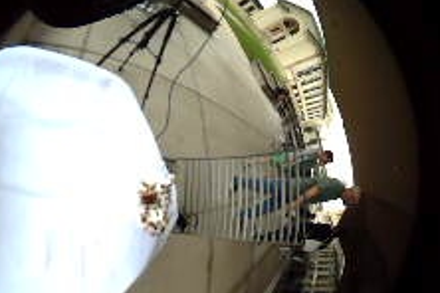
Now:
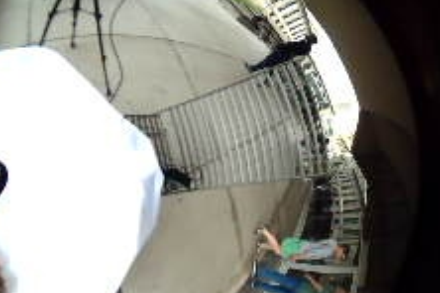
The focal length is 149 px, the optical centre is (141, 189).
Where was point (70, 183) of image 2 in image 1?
[122, 206]
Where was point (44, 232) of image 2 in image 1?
[89, 236]
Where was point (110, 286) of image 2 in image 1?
[117, 292]
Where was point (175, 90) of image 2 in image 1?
[190, 140]
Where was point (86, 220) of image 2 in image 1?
[123, 236]
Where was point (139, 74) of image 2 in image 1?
[167, 119]
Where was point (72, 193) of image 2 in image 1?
[121, 213]
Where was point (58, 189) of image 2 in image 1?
[113, 207]
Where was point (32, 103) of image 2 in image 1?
[113, 135]
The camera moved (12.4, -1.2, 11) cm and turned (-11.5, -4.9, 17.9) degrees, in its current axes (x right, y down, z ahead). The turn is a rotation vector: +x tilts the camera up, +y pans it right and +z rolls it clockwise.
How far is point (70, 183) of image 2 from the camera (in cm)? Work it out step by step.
Same point in image 1: (122, 206)
Lens distortion: too large to triangulate
Depth ~ 26.8 cm
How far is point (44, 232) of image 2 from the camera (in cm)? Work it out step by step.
Same point in image 1: (89, 236)
Lens distortion: too large to triangulate
Depth ~ 24.9 cm
